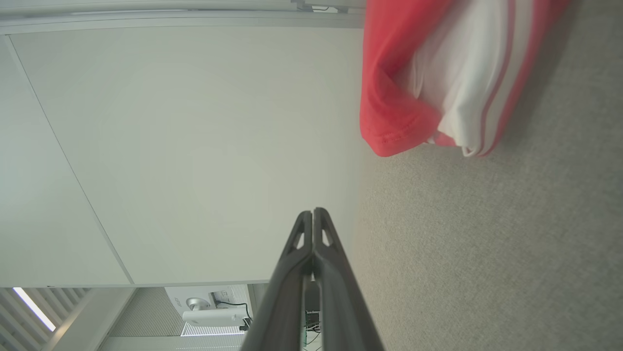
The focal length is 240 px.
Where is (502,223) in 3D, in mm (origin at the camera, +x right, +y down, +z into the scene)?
(121, 18, 149)

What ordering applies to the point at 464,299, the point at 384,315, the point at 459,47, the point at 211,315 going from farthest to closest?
the point at 211,315 > the point at 384,315 > the point at 464,299 > the point at 459,47

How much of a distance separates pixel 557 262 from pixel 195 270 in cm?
103.7

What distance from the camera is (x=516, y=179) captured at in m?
0.139

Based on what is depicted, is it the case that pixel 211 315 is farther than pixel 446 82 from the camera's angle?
Yes

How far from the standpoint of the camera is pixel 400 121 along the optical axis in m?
0.149

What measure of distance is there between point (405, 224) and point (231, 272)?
874 millimetres

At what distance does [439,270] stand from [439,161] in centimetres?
9.5

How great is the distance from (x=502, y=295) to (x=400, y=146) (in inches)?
4.54

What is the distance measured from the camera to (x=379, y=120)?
0.508 ft

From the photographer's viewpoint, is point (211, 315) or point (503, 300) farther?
point (211, 315)

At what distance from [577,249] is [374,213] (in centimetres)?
23.1

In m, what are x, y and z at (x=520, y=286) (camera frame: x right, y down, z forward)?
(0.123, 0.054, 0.138)

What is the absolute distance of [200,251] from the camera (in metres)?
0.897

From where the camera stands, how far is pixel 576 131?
109mm

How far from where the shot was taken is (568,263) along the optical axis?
113 mm

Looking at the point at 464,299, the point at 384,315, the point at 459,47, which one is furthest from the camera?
the point at 384,315

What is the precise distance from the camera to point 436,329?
211 millimetres

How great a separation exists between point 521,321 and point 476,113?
124 millimetres

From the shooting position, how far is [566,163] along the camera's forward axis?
0.372 feet

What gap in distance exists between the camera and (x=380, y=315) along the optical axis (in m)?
0.319

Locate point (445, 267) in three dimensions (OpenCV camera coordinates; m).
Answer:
(0.112, 0.061, 0.200)
